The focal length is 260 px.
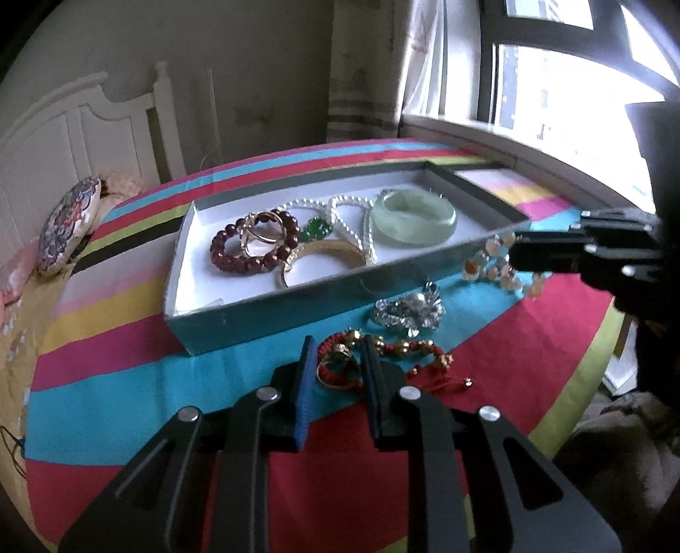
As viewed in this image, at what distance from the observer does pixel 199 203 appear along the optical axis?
23.4 centimetres

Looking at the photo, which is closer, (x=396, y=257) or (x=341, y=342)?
(x=341, y=342)

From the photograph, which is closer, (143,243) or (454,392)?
(454,392)

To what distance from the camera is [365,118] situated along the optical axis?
2.646ft

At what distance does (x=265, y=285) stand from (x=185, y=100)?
106.3 centimetres

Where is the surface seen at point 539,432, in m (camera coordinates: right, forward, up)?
(0.103, 0.087, -0.078)

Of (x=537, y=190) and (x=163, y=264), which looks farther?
(x=537, y=190)

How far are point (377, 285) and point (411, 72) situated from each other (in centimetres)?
79.5

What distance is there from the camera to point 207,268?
0.191m

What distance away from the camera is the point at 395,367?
0.315ft

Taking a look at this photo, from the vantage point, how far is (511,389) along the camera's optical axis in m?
0.110

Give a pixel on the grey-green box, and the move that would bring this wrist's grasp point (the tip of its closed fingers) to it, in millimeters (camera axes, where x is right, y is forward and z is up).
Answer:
[262,315], offset (-40, 2, 17)

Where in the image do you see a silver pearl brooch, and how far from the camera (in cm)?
(407, 309), 14.7 cm

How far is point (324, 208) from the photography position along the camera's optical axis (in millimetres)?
253

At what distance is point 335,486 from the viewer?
8.4 centimetres

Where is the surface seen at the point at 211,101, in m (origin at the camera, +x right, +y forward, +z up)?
(-0.516, 0.775, 0.719)

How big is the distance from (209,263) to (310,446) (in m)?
0.162

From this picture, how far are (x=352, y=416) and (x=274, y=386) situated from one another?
0.045 metres

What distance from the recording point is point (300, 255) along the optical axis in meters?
0.196
